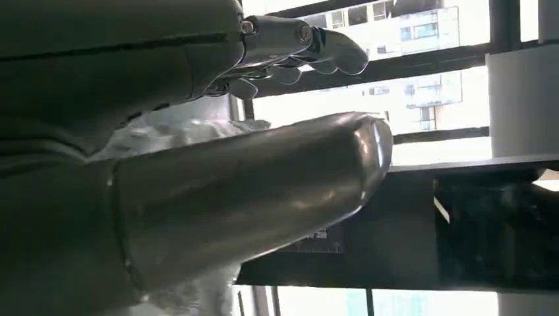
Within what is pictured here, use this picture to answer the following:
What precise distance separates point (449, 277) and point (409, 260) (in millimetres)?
39

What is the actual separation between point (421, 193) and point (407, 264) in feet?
0.245

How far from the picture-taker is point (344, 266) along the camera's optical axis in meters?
0.299

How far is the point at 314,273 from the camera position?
0.308m

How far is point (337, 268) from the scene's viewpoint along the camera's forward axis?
0.301 metres

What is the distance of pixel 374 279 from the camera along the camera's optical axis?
0.292m

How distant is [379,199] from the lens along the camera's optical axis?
11.15 inches

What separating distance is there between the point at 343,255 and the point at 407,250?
0.064 m

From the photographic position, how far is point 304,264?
31.0 centimetres

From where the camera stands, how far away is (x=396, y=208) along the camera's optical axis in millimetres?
281

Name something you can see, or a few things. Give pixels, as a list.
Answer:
- parcel [171, 128]

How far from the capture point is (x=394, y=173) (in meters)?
0.278

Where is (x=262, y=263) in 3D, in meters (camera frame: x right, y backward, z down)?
(-0.026, -0.322, 0.119)

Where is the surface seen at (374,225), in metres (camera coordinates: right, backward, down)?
(0.091, -0.287, 0.067)
